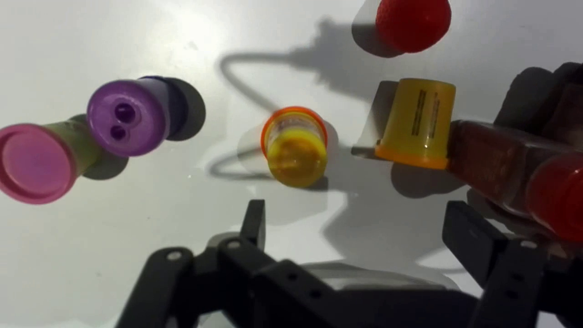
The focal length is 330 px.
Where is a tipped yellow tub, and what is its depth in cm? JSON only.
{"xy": [416, 120], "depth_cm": 21.9}
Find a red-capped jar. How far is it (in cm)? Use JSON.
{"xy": [496, 164], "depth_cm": 20.9}
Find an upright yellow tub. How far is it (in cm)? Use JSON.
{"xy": [296, 154], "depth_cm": 20.2}
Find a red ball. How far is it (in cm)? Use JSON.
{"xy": [412, 23], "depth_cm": 20.3}
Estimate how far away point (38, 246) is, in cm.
28.2
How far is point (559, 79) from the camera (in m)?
0.25
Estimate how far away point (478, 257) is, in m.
0.13
